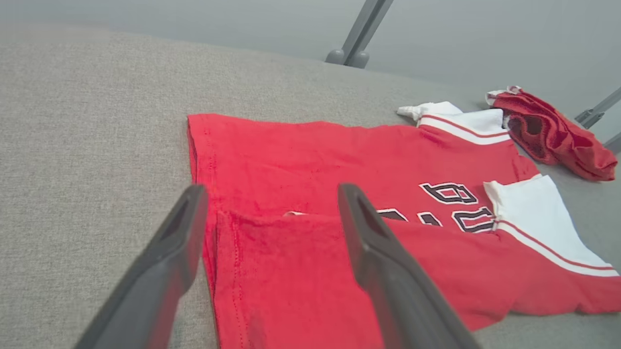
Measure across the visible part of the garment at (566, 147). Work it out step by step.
Physical span ≈ 21.1 cm
Edge pixels: (486, 94), (613, 179)
Span in pixels = √((613 − 486)² + (179 − 94)²) = 153 px
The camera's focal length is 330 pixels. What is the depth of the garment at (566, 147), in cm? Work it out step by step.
Depth = focal length × physical span / span in pixels = 330 × 21.1 / 153 = 45.5 cm
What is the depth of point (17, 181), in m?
0.231
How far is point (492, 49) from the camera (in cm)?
85.7
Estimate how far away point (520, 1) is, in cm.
75.4
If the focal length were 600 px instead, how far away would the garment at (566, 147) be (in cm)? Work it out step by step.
Depth = focal length × physical span / span in pixels = 600 × 21.1 / 153 = 82.7 cm
